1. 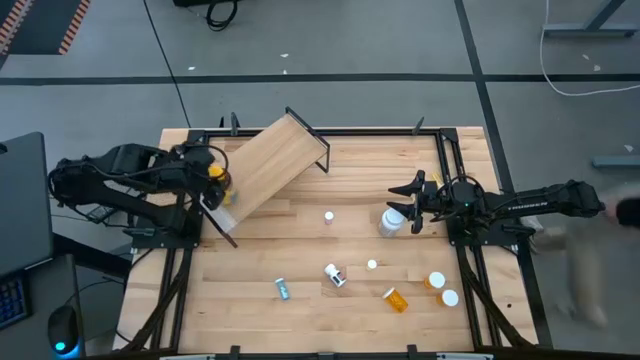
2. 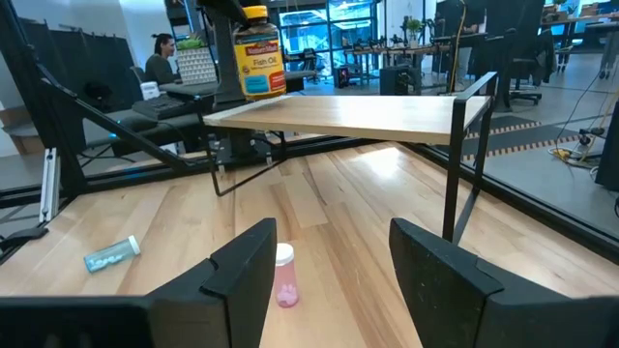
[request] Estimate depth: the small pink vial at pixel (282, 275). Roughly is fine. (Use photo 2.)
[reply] 0.30 m
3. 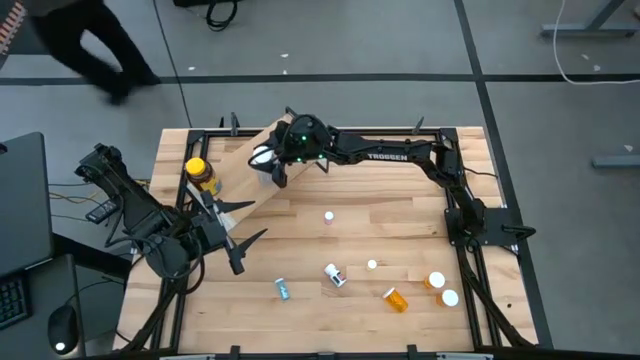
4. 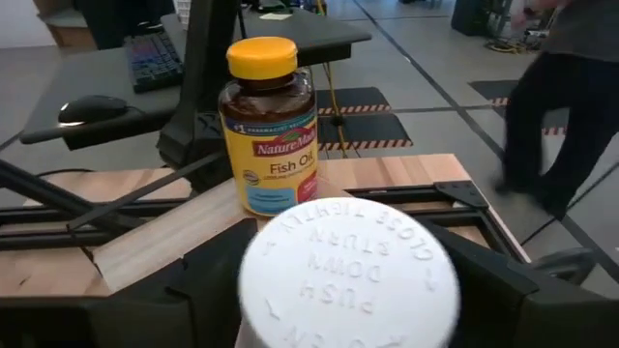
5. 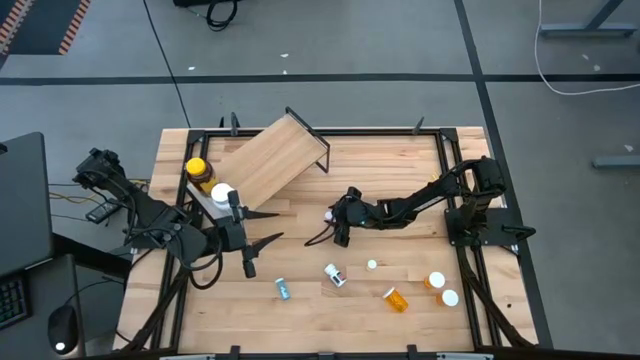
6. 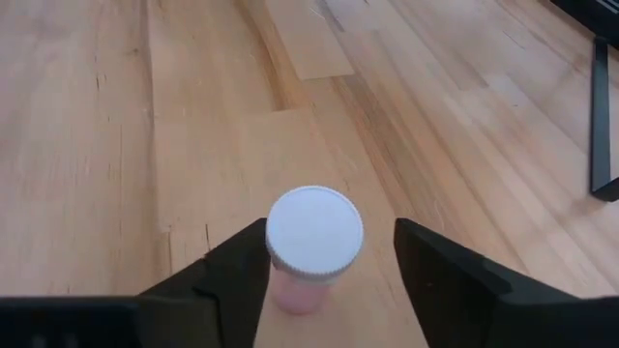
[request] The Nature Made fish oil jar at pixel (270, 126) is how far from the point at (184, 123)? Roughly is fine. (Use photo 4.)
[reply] 0.18 m
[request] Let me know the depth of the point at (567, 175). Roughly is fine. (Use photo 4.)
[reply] 1.39 m
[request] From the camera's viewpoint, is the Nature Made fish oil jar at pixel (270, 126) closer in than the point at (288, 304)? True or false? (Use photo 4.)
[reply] False
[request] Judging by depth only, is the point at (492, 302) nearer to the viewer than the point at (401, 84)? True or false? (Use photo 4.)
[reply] True
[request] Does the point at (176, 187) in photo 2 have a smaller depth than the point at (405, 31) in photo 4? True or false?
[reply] True
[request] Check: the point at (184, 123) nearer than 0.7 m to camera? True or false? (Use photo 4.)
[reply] True
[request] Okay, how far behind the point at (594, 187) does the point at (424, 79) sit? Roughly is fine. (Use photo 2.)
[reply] 2.98 m
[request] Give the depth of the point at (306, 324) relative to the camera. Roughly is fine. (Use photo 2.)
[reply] 0.29 m
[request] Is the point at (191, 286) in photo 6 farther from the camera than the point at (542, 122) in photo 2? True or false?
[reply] False
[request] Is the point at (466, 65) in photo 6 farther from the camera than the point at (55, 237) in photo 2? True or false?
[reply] False
